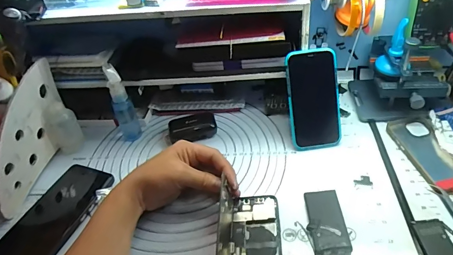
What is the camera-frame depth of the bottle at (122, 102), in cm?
53.3
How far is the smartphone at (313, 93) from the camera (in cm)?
51.8
